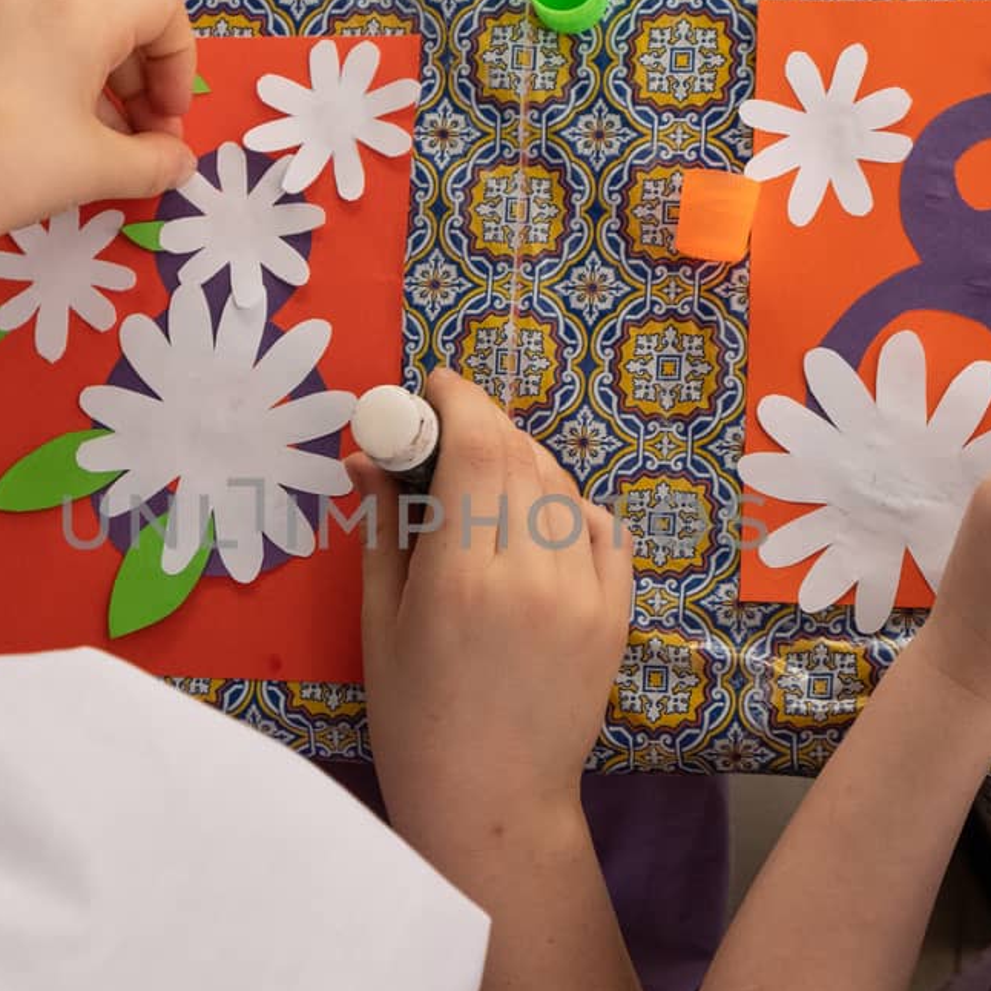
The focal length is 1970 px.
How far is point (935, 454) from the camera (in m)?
0.625
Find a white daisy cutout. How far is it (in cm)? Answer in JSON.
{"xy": [876, 473], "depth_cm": 62.8}
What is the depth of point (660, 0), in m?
0.656
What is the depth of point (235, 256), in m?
0.662
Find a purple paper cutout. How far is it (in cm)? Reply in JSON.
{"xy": [981, 252], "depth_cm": 62.9}
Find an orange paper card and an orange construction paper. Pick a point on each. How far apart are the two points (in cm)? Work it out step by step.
Orange paper card: pixel (189, 387), depth ≈ 65.9 cm
Orange construction paper: pixel (42, 407), depth ≈ 66.6 cm
Difference across the image ≈ 5.1 cm
Depth difference = 66.6 - 65.9 = 0.7 cm
Total distance = sqrt(difference across the image^2 + depth difference^2) = sqrt(5.1^2 + 0.7^2) = 5.1 cm
